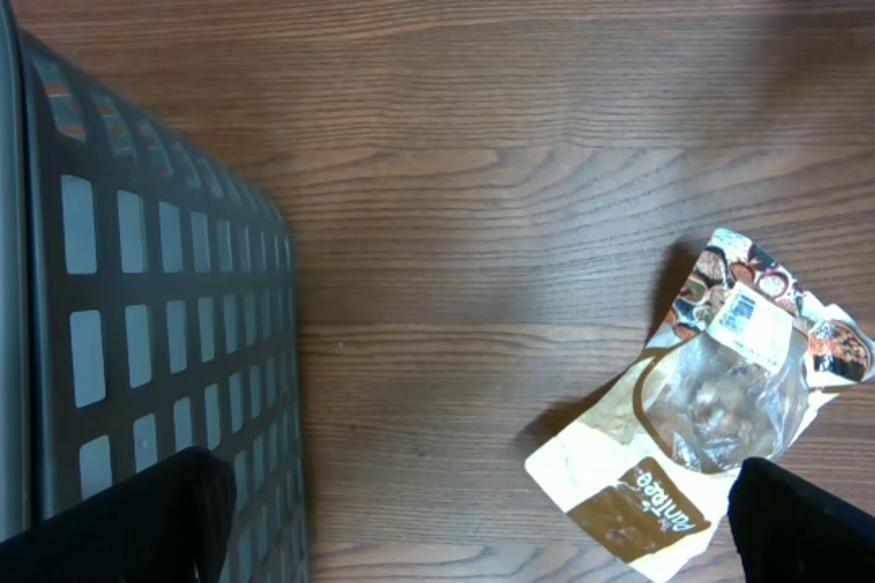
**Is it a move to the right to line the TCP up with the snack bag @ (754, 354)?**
yep

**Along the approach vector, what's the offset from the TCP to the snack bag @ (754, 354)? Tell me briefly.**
It's 20.4 cm.

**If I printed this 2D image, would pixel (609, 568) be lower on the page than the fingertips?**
Yep.

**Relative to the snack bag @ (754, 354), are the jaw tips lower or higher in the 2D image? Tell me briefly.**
In the 2D image, the jaw tips appear lower than the snack bag @ (754, 354).

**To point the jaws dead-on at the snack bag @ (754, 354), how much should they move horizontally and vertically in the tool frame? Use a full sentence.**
The gripper should go 17.2 cm to the right and 10.4 cm down.

